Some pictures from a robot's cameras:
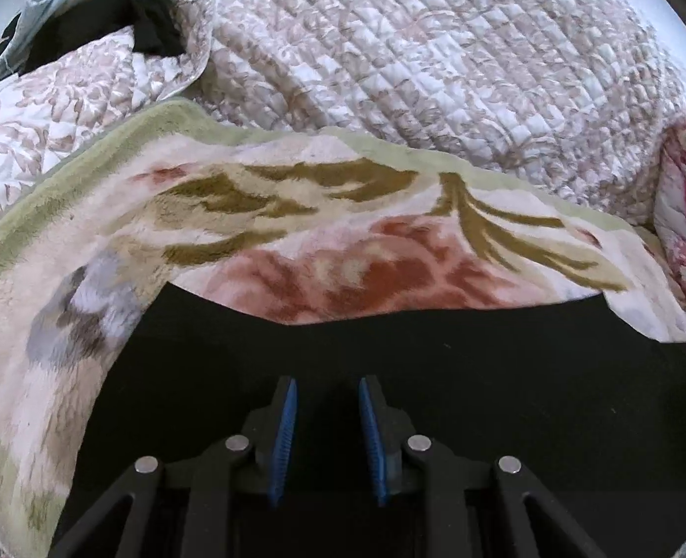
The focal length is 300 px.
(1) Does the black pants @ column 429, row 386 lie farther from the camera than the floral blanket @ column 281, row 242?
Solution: No.
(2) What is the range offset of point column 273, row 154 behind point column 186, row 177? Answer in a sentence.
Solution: How much farther point column 273, row 154 is than point column 186, row 177 from the camera: 5.1 centimetres.
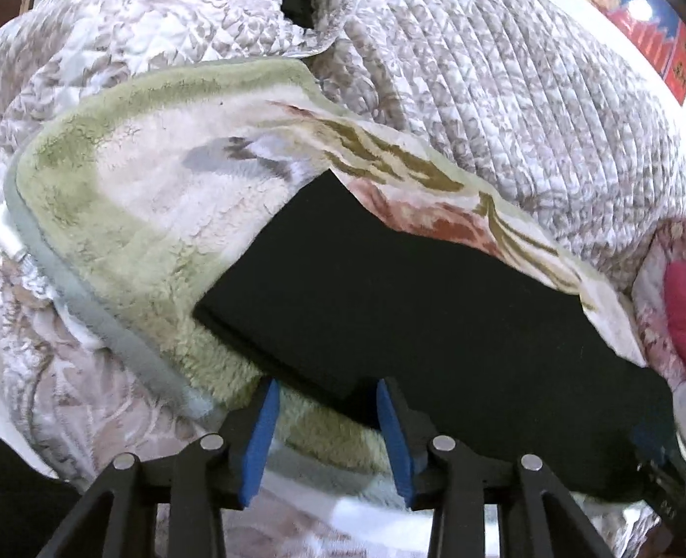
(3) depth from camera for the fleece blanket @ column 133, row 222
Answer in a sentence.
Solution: The z-distance from the camera to the fleece blanket @ column 133, row 222 is 12.8 centimetres.
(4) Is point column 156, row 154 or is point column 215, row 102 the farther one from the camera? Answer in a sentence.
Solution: Of point column 156, row 154 and point column 215, row 102, the one with the larger depth is point column 215, row 102.
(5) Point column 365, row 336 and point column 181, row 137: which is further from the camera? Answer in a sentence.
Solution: Of point column 365, row 336 and point column 181, row 137, the more distant from the viewpoint is point column 181, row 137.
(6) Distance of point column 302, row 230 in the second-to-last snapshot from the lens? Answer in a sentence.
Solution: The depth of point column 302, row 230 in the second-to-last snapshot is 22.9 centimetres.
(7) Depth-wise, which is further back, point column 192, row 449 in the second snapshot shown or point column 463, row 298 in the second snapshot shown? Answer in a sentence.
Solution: Seen from the camera, of point column 192, row 449 in the second snapshot shown and point column 463, row 298 in the second snapshot shown the further one is point column 463, row 298 in the second snapshot shown.
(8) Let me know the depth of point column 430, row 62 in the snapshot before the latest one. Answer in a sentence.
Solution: Point column 430, row 62 in the snapshot before the latest one is at a depth of 32.8 centimetres.
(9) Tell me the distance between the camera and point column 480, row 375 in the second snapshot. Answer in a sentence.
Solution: The picture puts point column 480, row 375 in the second snapshot at a depth of 15.1 centimetres.
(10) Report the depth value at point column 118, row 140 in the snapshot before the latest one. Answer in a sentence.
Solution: From where the picture was taken, point column 118, row 140 in the snapshot before the latest one is about 21.7 centimetres away.
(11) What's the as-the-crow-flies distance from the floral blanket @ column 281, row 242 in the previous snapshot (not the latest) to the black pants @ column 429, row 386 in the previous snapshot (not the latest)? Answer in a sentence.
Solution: Between the floral blanket @ column 281, row 242 in the previous snapshot (not the latest) and the black pants @ column 429, row 386 in the previous snapshot (not the latest), the distance is 13.9 centimetres.
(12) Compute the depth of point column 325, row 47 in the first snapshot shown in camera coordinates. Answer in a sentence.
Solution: The picture puts point column 325, row 47 in the first snapshot shown at a depth of 32.4 centimetres.
